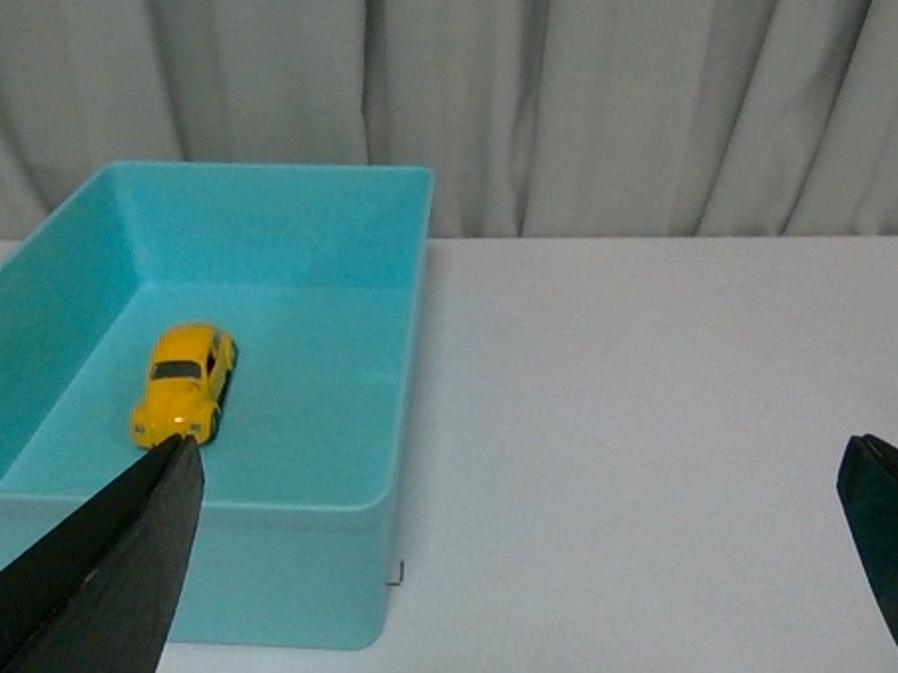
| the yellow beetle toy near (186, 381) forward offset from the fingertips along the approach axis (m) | 0.278 |
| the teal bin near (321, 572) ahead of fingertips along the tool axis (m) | 0.139 |
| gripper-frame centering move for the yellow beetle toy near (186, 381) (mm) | left by 149 / down by 205 |
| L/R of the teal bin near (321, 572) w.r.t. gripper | left |
